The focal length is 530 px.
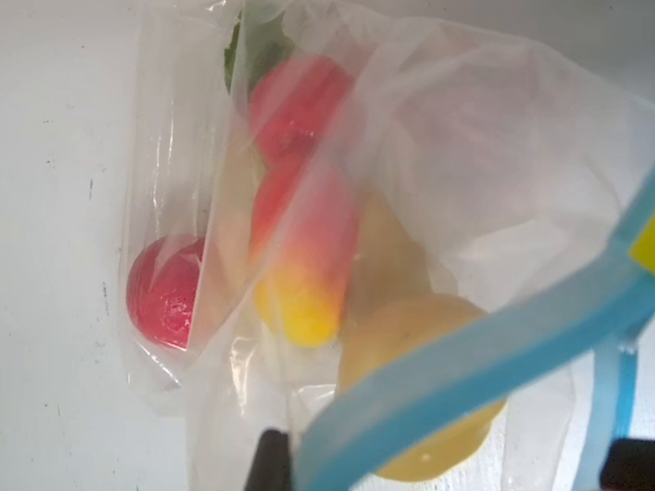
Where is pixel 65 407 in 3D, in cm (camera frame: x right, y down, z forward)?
(-17.6, 9.9, 36.3)

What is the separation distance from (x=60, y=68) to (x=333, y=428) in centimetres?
33.8

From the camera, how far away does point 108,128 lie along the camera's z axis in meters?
0.337

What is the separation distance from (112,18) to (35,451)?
279 millimetres

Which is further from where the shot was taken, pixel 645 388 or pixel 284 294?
pixel 645 388

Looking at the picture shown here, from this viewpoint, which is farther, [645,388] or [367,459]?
[645,388]

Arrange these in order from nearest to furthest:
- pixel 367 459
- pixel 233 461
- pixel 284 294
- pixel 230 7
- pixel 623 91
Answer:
1. pixel 367 459
2. pixel 284 294
3. pixel 623 91
4. pixel 230 7
5. pixel 233 461

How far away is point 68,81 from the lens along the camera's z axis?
1.110 feet

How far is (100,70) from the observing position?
334 millimetres

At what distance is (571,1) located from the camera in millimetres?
288

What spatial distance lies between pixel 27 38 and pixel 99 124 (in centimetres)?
8.2

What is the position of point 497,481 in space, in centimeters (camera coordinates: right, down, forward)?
(9.4, 12.0, 32.5)

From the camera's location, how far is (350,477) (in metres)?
0.086

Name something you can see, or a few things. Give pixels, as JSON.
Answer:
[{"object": "light-blue zipper", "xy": [466, 376]}, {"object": "orange-red pepper", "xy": [303, 244]}]

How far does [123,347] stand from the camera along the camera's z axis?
0.352 metres

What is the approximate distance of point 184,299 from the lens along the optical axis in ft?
0.942

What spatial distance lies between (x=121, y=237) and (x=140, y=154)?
53mm

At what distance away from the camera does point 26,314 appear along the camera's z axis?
0.361 m
